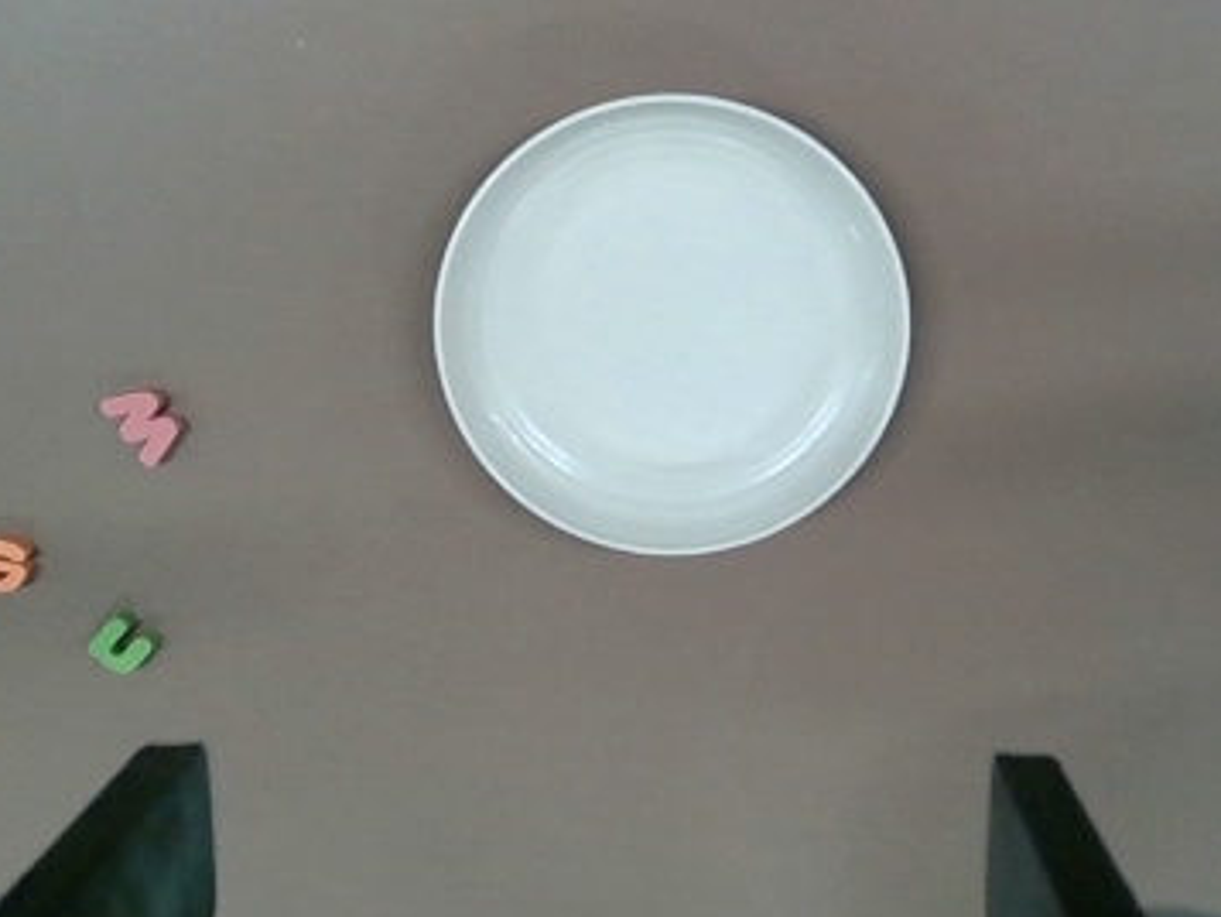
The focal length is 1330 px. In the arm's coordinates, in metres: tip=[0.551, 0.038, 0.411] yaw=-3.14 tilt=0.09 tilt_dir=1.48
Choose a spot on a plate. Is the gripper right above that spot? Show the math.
Plate: pixel (672, 306)
Going straight down, the gripper lands at: (671, 250)
Gap right in the picture ≈ 0.000 m
Gap up in the picture ≈ -0.024 m
Picture right, in the arm's axes = (cos(yaw), sin(yaw)) = (cos(-3.14), sin(-3.14)) = (-1.000, -0.002)
Picture up, in the arm's axes = (-sin(yaw), cos(yaw)) = (0.002, -1.000)
Move = gap right × picture right + gap up × picture up = 0.000 × (-1.000, -0.002) + (-0.024) × (0.002, -1.000) = (0.000, 0.024) m
Target = tip + move = (0.551, 0.038) + (0.000, 0.024) = (0.551, 0.062) m
Length of the move = √(0.000² + 0.024²) = 0.024 m
Lined up (within 0.02 m)? 0.024 ≥ 0.02, so no
